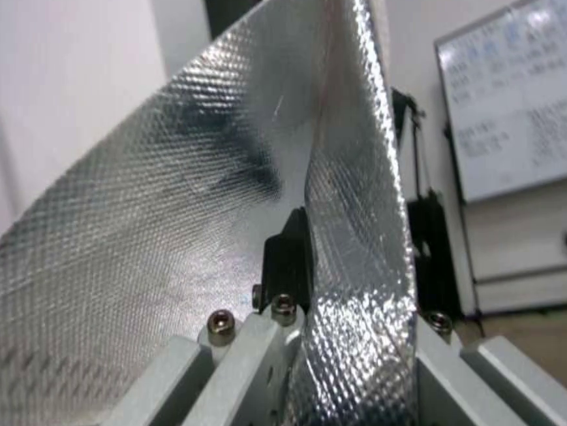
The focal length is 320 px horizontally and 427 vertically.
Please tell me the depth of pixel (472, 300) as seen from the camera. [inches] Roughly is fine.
96in.
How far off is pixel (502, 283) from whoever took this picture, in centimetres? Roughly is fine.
235cm.
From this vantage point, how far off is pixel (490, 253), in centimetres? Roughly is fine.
234cm.
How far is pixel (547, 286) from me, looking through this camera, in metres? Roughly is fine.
2.25m.
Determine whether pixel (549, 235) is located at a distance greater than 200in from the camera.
No.
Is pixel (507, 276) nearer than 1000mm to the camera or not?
No.
